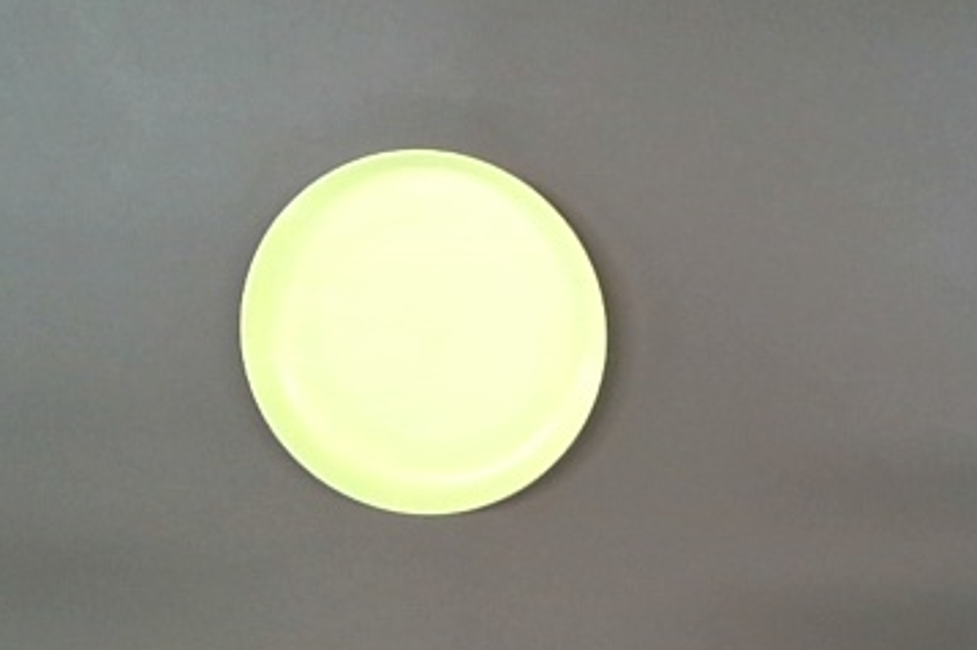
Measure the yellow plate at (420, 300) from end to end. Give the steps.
Actual span ≈ 18.5 cm
Opposite edges: (240, 331), (605, 331)
Span in the image = 605 - 240 = 365 px
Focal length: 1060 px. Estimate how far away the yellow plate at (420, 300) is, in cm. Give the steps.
Depth = focal length · actual span / span in the image = 1060 · 18.5 / 365 = 53.7 cm
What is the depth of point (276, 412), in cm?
54.3
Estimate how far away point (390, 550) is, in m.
0.568
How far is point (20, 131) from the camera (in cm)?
53.2
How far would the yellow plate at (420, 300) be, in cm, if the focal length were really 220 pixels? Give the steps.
Depth = focal length · actual span / span in the image = 220 · 18.5 / 365 = 11.2 cm
